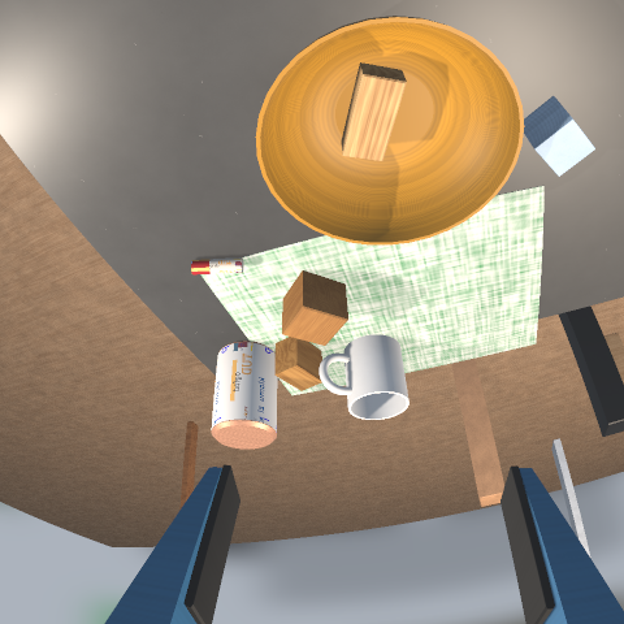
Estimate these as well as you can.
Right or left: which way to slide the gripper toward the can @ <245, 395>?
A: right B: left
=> B: left
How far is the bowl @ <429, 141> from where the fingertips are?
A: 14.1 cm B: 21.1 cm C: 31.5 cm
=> C: 31.5 cm
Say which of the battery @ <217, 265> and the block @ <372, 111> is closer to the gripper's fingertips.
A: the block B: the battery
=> A: the block
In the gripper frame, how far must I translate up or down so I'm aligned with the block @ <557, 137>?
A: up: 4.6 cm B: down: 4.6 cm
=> A: up: 4.6 cm
